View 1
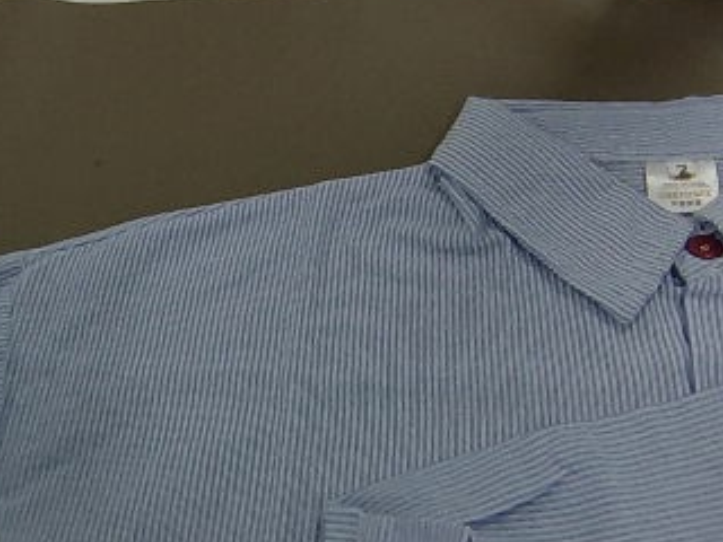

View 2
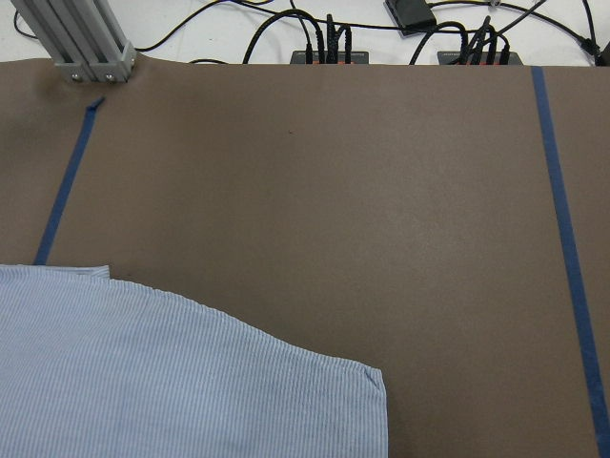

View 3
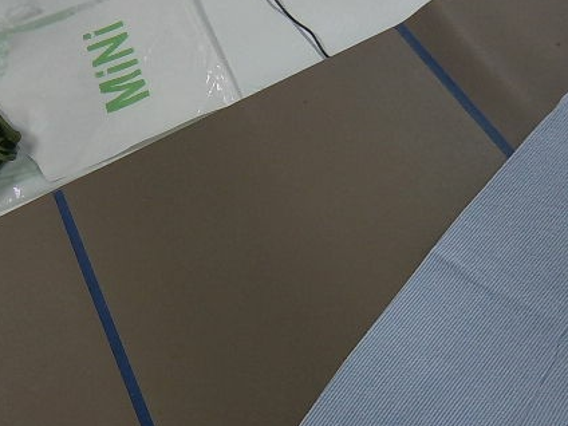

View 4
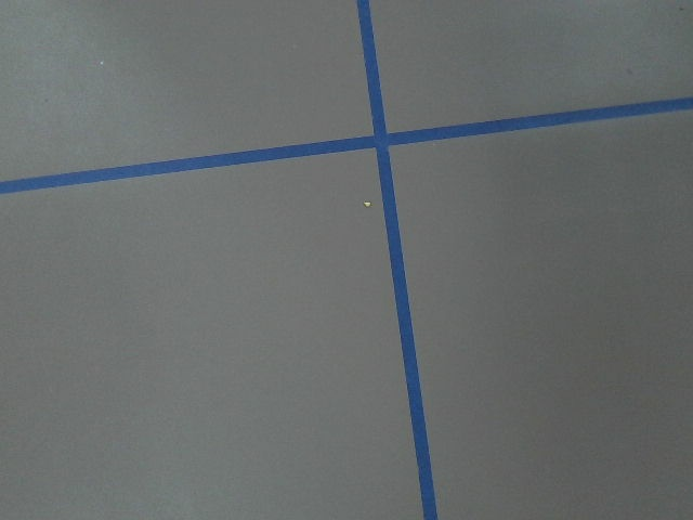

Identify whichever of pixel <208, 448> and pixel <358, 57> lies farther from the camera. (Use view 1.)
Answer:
That would be pixel <358, 57>.
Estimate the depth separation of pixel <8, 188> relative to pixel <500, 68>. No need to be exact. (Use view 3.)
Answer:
Around 13 cm, I think.
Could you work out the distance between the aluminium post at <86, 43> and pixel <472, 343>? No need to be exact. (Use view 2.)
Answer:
roughly 39 cm
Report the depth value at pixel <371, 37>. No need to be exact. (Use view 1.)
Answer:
Somewhere near 50 cm.
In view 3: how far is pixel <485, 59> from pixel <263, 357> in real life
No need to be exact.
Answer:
I get 38 cm.
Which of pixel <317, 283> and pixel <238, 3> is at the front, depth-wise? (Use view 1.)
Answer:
Pretty sure it's pixel <317, 283>.
